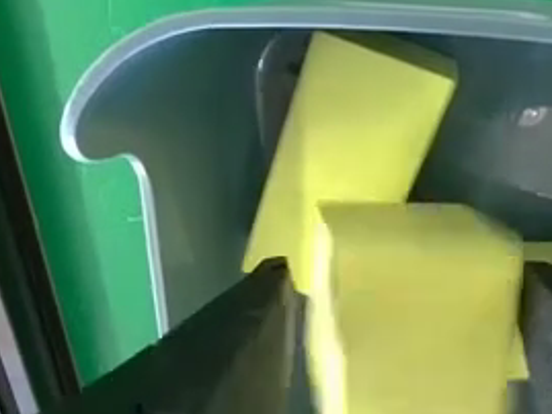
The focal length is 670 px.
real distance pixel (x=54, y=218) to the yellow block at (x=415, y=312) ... 12.1 centimeters
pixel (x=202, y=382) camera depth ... 6.8 centimeters
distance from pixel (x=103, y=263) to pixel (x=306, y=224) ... 7.3 centimeters
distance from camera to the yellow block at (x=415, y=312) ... 9.8 centimeters
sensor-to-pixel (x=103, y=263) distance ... 19.1 centimeters
